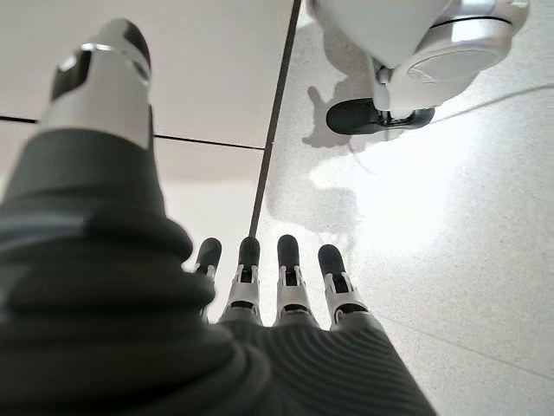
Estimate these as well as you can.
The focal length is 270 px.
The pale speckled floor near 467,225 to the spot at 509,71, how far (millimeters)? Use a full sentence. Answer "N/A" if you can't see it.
From the pale speckled floor near 467,225 to the spot at 509,71 it is 276 mm.
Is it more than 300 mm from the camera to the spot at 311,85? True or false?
true
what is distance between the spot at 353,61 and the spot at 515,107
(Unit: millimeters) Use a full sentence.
The vector from the spot at 353,61 to the spot at 515,107 has a length of 288 mm.
